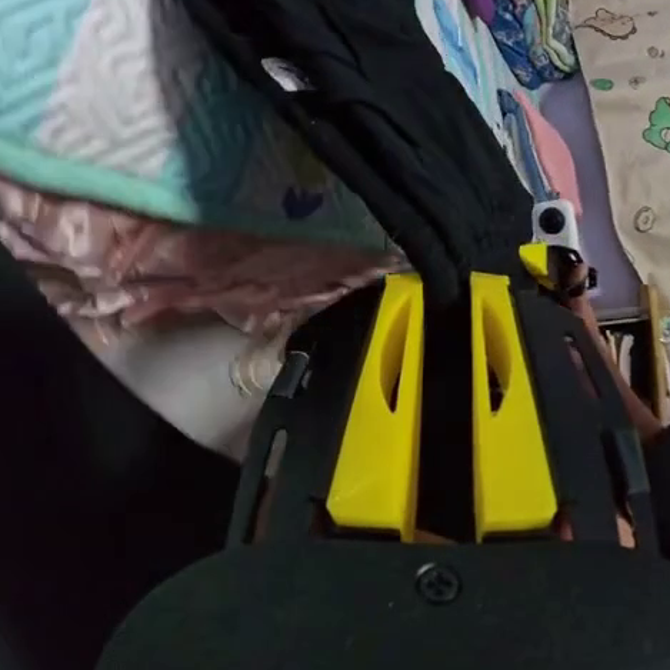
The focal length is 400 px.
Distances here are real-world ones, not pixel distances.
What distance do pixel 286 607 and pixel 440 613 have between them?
2.2 cm

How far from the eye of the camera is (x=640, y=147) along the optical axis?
3.616 ft

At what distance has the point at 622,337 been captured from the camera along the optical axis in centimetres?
97.9

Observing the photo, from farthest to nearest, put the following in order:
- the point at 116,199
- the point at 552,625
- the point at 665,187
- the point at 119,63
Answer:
the point at 665,187, the point at 116,199, the point at 119,63, the point at 552,625

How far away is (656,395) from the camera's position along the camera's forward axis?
0.930 metres

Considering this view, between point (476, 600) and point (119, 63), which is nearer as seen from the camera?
point (476, 600)

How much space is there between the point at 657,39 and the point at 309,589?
77.99 inches

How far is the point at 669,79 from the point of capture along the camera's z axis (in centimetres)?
96.5

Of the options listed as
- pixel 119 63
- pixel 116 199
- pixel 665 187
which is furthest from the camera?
pixel 665 187

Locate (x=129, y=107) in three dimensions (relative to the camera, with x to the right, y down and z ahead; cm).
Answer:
(-14.0, -13.3, 21.9)

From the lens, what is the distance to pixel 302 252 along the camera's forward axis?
453 millimetres

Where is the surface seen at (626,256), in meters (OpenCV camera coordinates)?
(1.102, -0.280, 1.236)

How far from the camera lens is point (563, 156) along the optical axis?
1166mm

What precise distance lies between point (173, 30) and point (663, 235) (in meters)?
1.617

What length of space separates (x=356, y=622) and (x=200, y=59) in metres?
0.315

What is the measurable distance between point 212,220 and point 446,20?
2.619ft

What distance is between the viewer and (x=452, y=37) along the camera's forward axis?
0.720 m

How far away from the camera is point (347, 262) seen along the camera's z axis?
0.523 m

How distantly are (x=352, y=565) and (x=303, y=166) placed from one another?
36.3cm

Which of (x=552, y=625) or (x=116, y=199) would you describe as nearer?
(x=552, y=625)

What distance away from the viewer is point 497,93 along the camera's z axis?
1.037 meters

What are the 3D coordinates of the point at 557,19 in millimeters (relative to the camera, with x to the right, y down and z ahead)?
(816, -1258, 1095)
